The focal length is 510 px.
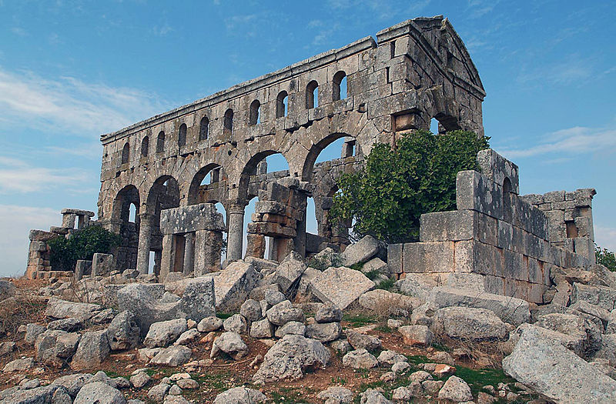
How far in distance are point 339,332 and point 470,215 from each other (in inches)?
157

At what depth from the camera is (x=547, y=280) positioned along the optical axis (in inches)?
494

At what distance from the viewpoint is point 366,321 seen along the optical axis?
23.6 feet

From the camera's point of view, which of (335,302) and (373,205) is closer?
(335,302)

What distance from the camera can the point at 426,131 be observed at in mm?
12023

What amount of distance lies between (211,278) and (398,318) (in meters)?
2.76

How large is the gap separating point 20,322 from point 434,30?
44.9 ft

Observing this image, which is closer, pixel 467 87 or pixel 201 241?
pixel 201 241

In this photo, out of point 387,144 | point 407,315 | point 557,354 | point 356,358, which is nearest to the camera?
point 557,354

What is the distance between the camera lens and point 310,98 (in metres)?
16.5

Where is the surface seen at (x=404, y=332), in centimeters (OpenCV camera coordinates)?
(119, 161, 628)

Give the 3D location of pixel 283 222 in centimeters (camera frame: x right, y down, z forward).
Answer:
(-61, 52, 1288)

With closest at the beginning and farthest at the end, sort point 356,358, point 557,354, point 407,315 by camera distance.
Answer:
point 557,354 < point 356,358 < point 407,315

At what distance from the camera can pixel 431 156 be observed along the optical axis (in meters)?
11.1

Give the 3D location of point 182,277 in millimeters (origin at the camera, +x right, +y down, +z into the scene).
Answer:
(-2784, 1668, 11273)

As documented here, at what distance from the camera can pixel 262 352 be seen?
19.0 ft

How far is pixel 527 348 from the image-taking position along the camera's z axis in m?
4.51

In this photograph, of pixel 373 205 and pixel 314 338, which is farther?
pixel 373 205

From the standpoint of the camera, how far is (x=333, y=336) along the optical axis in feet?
19.4

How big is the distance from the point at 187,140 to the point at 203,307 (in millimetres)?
14013

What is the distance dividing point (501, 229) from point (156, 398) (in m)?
7.47

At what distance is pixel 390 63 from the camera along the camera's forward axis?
1425 centimetres

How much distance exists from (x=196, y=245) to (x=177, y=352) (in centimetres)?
645
